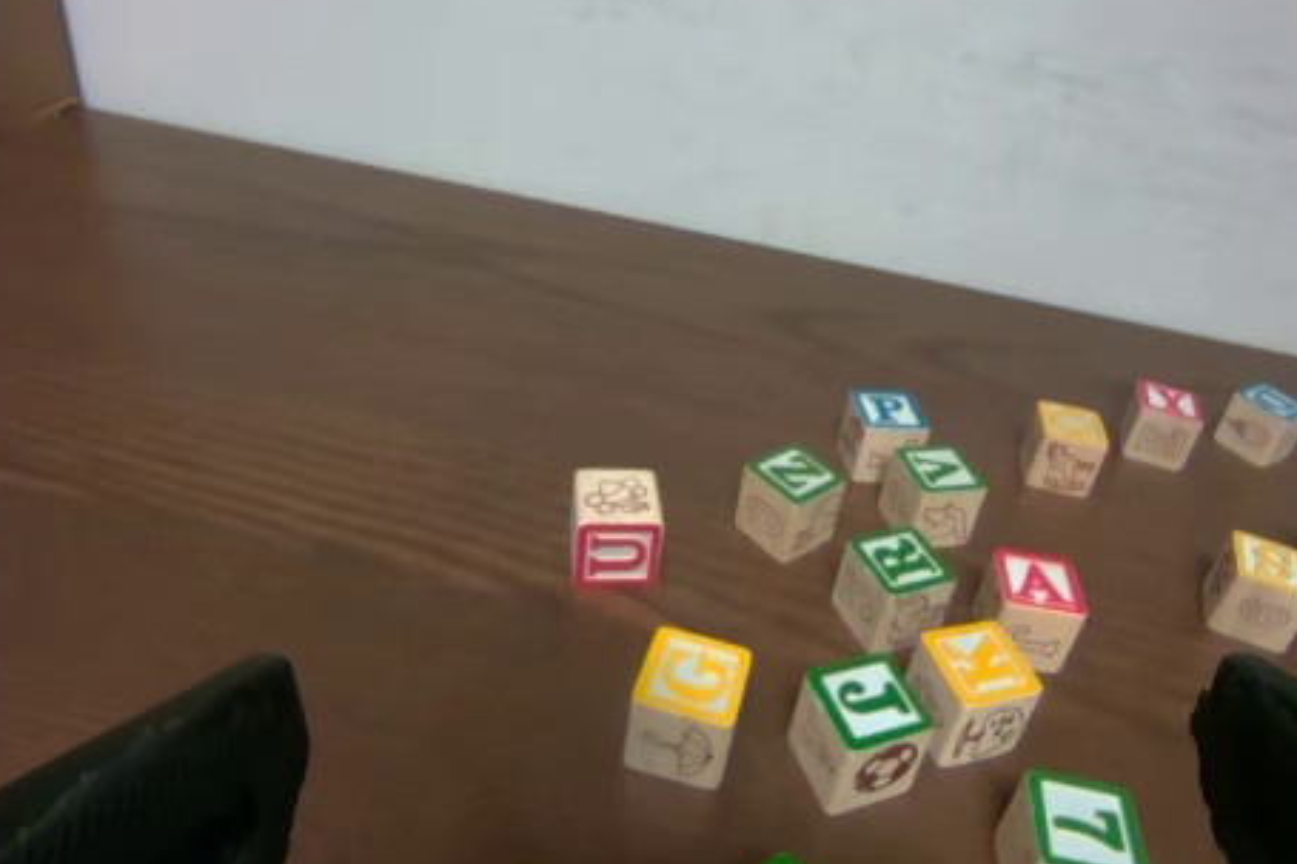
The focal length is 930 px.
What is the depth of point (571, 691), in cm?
29.4
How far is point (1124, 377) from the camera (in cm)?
54.1
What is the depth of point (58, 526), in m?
0.318
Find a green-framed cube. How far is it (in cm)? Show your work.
Location: (893, 583)
Edge pixels: (845, 618), (936, 554)
Size in pixels = √((936 - 845)² + (618 - 554)²) = 111 px
Physical size ≈ 4.0 cm
Depth = focal length × physical size / size in pixels = 930 × 4.0 / 111 = 33.5 cm
